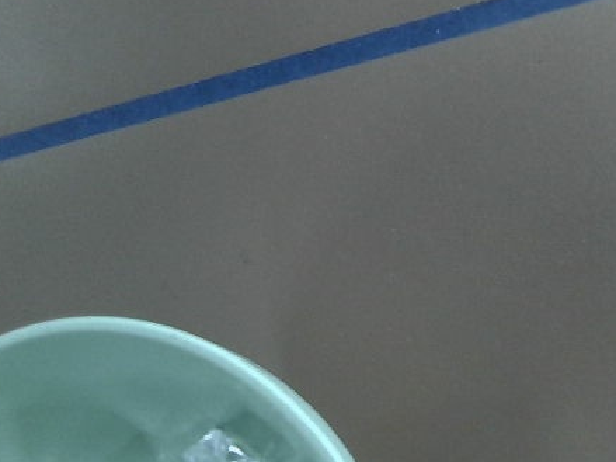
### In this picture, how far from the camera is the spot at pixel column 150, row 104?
It's about 26.4 centimetres away.

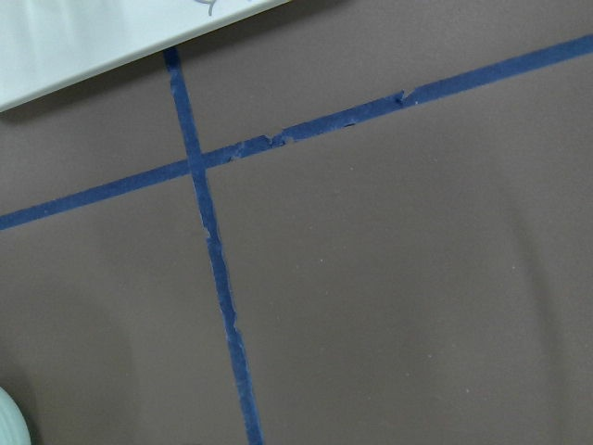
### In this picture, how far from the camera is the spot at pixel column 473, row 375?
It's about 23.3 centimetres away.

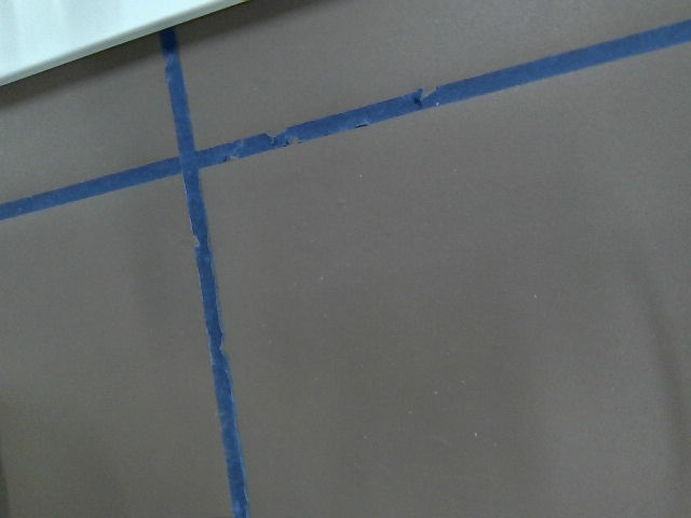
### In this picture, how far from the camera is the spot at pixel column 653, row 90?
It's about 22.8 centimetres away.

